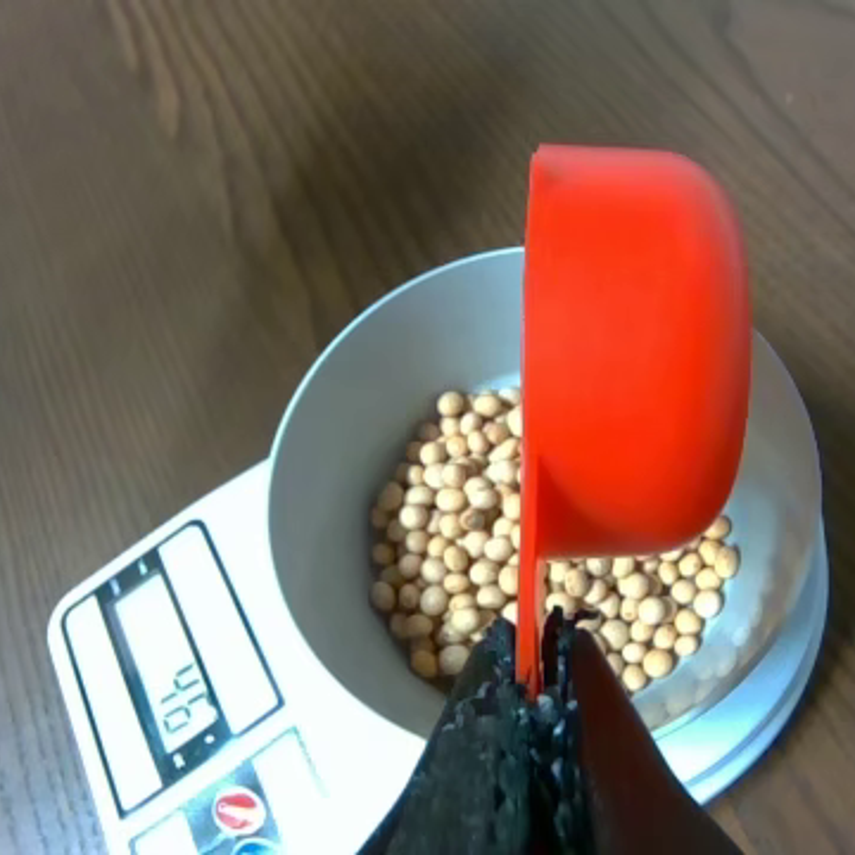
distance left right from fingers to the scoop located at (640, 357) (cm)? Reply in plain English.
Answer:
That's 1.6 centimeters to the right.
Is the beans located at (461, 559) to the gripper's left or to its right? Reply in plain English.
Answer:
Easy: left.
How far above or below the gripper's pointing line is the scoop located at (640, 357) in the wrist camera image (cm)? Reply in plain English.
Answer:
About 3.9 centimeters up.
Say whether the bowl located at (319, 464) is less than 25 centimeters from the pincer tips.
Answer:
yes
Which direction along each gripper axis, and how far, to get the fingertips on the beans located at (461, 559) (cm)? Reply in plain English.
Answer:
You'd move 1.3 centimeters to the left, 4.0 centimeters down and 9.0 centimeters forward.
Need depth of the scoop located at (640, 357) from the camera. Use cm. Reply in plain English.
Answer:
9.6 centimeters from the camera.
